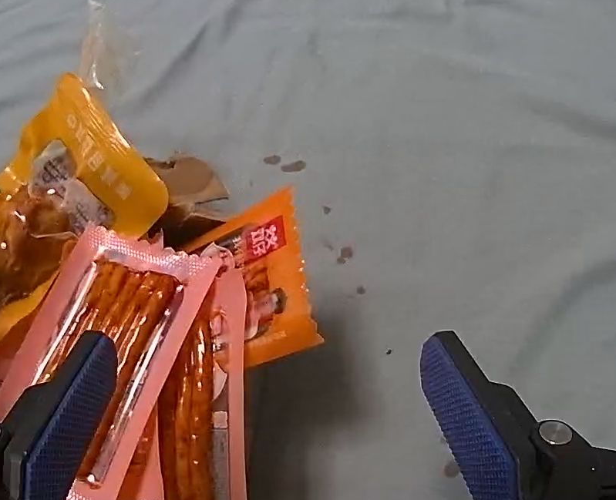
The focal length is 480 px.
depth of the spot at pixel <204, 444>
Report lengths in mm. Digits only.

130

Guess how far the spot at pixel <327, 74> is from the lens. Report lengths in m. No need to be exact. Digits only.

0.27

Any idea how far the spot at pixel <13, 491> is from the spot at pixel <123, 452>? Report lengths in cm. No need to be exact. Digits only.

6

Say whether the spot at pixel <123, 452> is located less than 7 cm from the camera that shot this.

no

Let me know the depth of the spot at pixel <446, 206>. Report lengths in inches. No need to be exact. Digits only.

9

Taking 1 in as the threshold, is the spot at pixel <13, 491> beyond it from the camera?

yes

